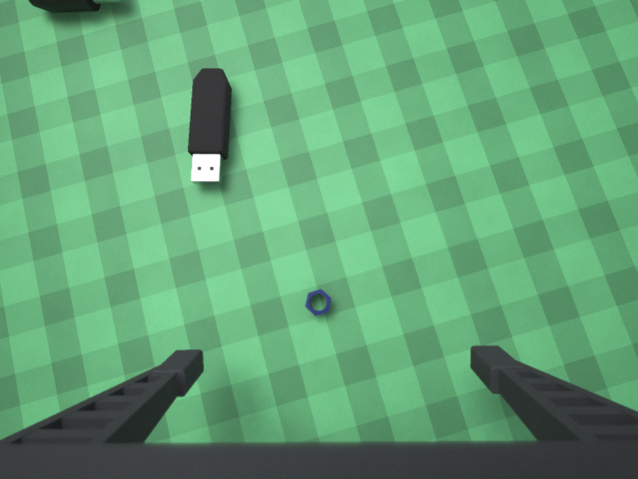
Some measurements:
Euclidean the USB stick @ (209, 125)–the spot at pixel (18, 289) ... 10.8cm.
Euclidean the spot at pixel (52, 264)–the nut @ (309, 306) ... 11.3cm.
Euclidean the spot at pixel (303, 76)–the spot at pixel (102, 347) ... 14.5cm.
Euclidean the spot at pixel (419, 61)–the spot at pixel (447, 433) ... 15.8cm.
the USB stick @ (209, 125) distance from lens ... 16.8cm.
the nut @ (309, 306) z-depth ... 16.0cm.
